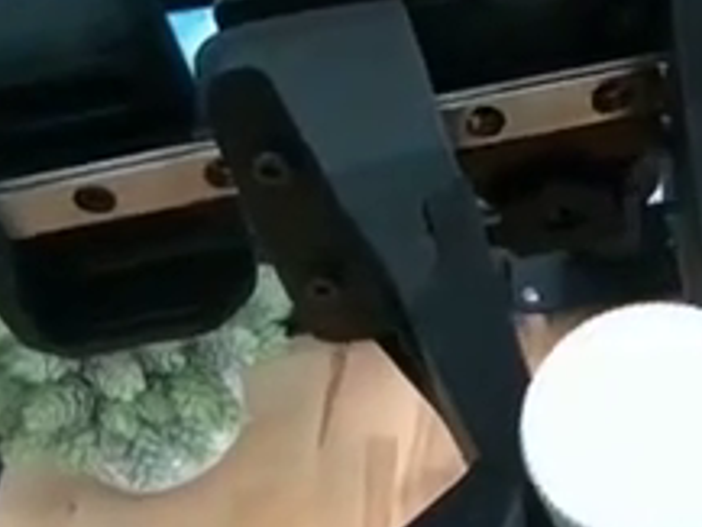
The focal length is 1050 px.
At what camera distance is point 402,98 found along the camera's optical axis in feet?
0.45

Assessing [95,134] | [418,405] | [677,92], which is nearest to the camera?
[677,92]

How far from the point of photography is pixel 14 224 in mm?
165

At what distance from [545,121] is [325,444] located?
447 millimetres

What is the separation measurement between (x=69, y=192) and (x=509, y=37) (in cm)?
6.6

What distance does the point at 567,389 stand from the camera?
0.10 meters

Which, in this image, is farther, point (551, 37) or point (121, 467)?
point (121, 467)

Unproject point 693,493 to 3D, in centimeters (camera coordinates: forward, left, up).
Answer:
(9.2, -3.1, -2.1)

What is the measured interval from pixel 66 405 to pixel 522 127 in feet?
1.29

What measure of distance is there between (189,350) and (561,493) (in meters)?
0.43

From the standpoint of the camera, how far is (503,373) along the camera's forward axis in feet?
0.41

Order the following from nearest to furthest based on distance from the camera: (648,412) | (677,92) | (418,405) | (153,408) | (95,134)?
(648,412)
(677,92)
(95,134)
(153,408)
(418,405)

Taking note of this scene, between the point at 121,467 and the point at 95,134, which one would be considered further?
the point at 121,467

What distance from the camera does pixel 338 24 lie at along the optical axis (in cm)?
14.1

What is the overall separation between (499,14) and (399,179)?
0.106ft

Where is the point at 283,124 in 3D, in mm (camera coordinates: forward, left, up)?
(141, 8, 18)

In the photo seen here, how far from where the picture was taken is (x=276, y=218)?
0.506 ft

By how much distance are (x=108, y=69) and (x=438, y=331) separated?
0.06 meters

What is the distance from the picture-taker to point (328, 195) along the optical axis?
0.14 metres

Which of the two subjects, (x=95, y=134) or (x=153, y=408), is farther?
(x=153, y=408)

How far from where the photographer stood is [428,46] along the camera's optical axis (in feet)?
0.50

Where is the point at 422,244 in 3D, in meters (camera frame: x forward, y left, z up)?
(0.132, -0.009, 0.002)

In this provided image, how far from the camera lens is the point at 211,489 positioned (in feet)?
1.90
